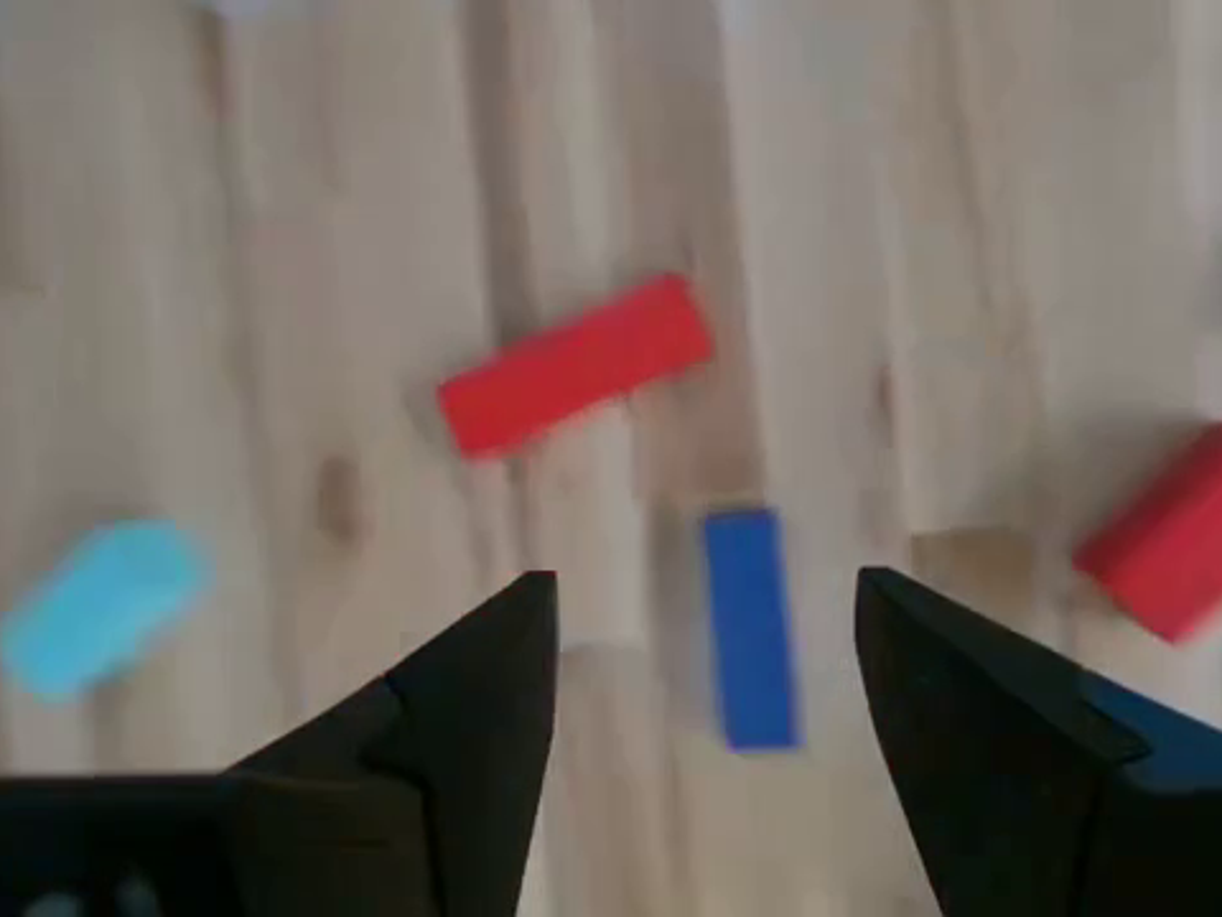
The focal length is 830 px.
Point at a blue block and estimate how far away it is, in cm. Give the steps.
Location: (739, 533)
Endpoints: (740, 513), (761, 749)
Size in the image = √((761 − 740)² + (749 − 513)²) = 237 px
True size ≈ 7.6 cm
Depth = focal length × true size ÷ size in the image = 830 × 7.6 ÷ 237 = 26.6 cm
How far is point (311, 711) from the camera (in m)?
0.30
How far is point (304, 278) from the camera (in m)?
0.29
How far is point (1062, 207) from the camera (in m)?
0.25
